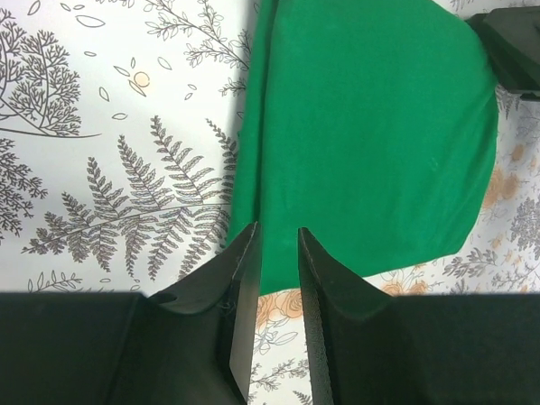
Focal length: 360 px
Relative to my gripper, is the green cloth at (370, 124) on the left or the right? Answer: Right
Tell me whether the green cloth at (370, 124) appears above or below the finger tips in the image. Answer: Above
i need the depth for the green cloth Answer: 24.4 cm
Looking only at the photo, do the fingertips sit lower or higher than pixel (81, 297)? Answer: Higher
